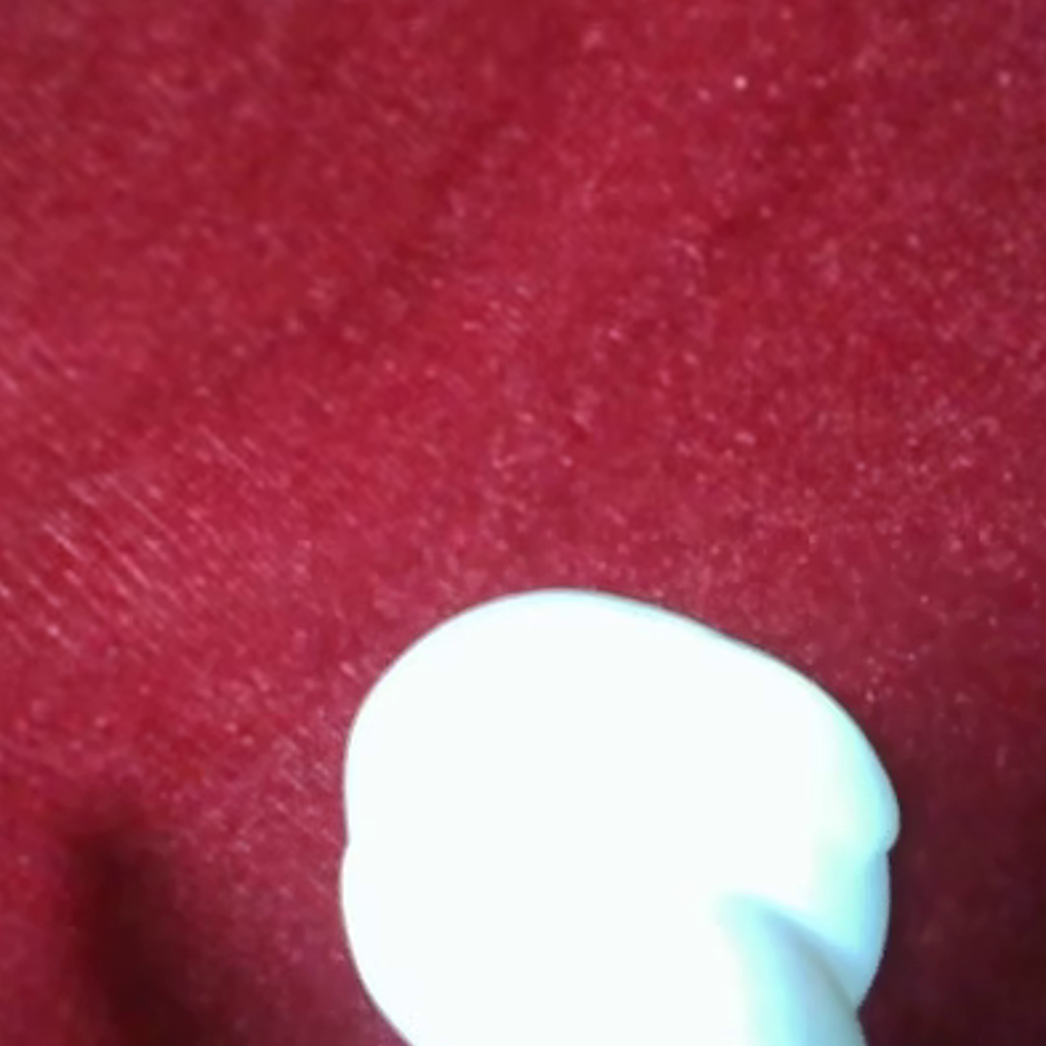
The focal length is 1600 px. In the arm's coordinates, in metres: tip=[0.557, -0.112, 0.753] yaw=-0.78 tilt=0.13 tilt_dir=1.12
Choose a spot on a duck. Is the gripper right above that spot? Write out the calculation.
Duck: pixel (616, 879)
Where the gripper would land: (530, 904)
Error right in the picture ≈ 0.006 m
Error up in the picture ≈ 0.002 m
Picture right, in the arm's axes = (cos(yaw), sin(yaw)) = (cos(-0.78), sin(-0.78)) = (0.711, -0.703)
Picture up, in the arm's axes = (-sin(yaw), cos(yaw)) = (0.703, 0.711)
Move = error right * picture right + error up * picture up = 0.006 * (0.711, -0.703) + 0.002 * (0.703, 0.711) = (0.006, -0.003) m
Goal = tip + move = (0.557, -0.112) + (0.006, -0.003) = (0.563, -0.115) m
Length of the move = sqrt(0.006^2 + (-0.003)^2) = 0.007 m
Lined up (within 0.02 m)? 0.007 < 0.02, so yes
